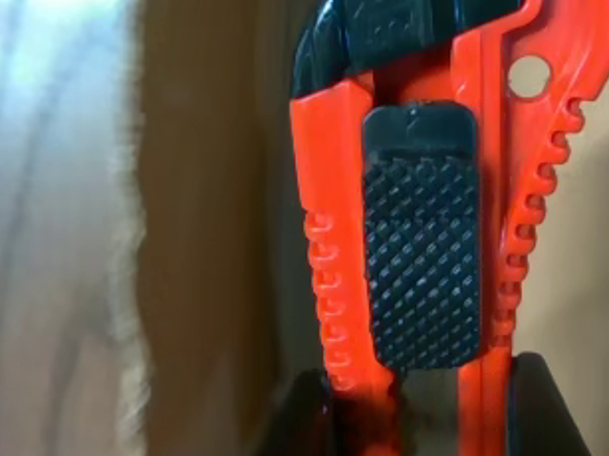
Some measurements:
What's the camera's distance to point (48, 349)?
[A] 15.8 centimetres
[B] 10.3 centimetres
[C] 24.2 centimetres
[C]
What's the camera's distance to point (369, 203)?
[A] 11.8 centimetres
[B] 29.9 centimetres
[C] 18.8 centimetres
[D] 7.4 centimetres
[D]
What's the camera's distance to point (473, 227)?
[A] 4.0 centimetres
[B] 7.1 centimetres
[B]
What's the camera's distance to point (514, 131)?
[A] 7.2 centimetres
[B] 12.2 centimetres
[A]
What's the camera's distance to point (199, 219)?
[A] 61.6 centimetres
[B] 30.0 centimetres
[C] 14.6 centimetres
[C]
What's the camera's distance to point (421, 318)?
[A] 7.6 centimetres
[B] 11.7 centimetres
[A]
